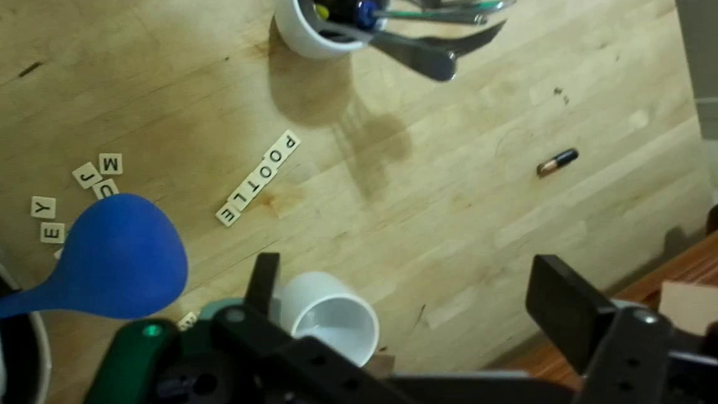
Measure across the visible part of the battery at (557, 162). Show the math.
Actual span ≈ 5.7 cm
Endpoints: (537, 173), (578, 151)
Span in pixels = sqrt((578 - 537)^2 + (173 - 151)^2) = 47 px
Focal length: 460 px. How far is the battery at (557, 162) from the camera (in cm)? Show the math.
Depth = focal length * actual span / span in pixels = 460 * 5.7 / 47 = 55.8 cm
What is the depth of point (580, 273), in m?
0.600
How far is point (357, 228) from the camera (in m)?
0.504
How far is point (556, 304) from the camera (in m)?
0.142
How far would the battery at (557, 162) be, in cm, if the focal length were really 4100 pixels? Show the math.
Depth = focal length * actual span / span in pixels = 4100 * 5.7 / 47 = 497.2 cm
